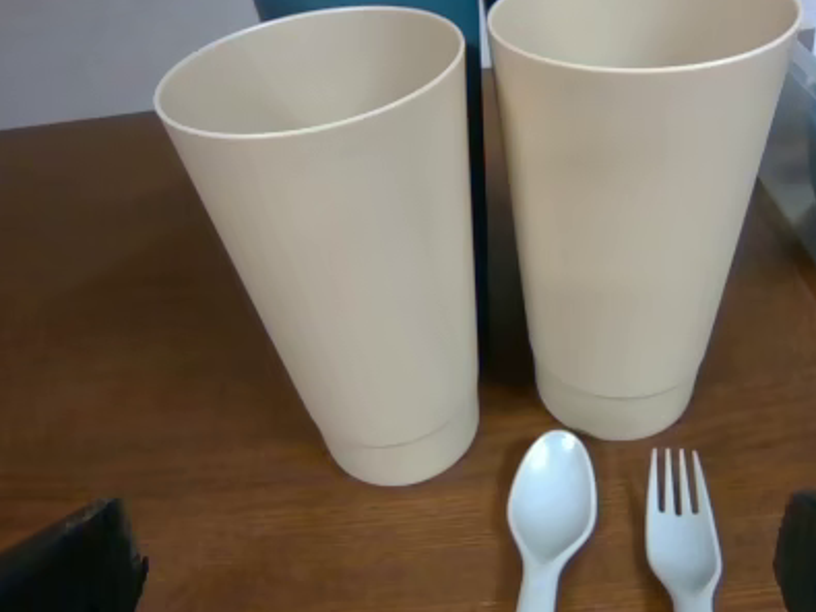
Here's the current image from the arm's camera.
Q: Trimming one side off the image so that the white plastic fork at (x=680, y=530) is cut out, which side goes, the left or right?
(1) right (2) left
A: (1)
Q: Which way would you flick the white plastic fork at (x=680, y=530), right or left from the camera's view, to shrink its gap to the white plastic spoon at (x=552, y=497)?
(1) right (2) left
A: (2)
